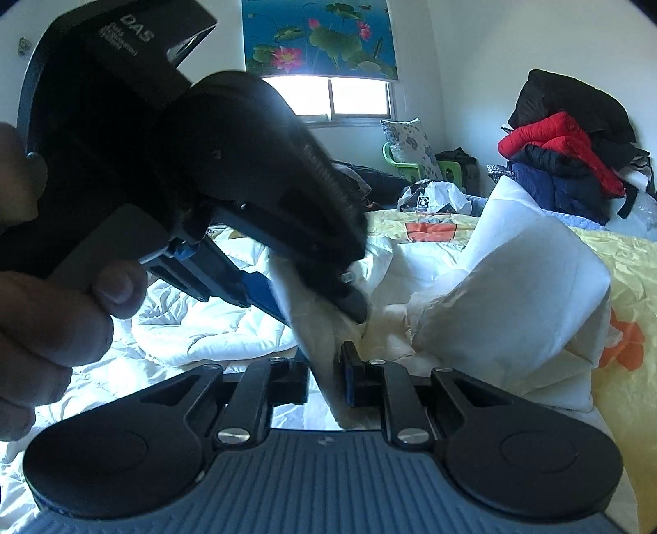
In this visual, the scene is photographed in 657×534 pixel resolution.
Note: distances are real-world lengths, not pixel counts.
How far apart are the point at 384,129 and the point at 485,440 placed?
2.174 metres

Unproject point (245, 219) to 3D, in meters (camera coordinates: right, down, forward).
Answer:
(-0.030, -0.022, 0.114)

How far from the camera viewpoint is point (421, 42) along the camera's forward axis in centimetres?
205.0

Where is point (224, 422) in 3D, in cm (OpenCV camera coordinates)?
(-2.3, 3.3, 6.1)

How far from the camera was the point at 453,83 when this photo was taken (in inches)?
83.79

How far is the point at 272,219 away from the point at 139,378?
19.3 cm

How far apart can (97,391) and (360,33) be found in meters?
2.673

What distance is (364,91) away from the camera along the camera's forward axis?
2.086m

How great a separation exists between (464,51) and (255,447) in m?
2.881

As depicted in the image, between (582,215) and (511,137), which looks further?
(511,137)

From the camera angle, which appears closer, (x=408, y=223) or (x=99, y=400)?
(x=99, y=400)

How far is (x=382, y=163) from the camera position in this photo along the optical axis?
7.223 feet

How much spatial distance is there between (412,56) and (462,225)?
2430mm

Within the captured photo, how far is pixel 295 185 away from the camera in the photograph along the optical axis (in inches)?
3.89

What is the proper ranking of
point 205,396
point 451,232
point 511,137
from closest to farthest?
point 205,396 → point 451,232 → point 511,137

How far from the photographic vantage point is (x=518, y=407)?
60 mm

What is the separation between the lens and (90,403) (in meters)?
0.173

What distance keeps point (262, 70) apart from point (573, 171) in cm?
196.2

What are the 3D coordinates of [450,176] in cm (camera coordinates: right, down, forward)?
(93.4, -74.0, 206.2)

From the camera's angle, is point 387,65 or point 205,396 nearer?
point 205,396

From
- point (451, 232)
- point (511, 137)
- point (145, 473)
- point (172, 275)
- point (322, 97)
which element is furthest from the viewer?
point (322, 97)

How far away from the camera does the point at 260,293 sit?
16.3 cm

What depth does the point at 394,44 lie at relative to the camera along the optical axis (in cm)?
198.1
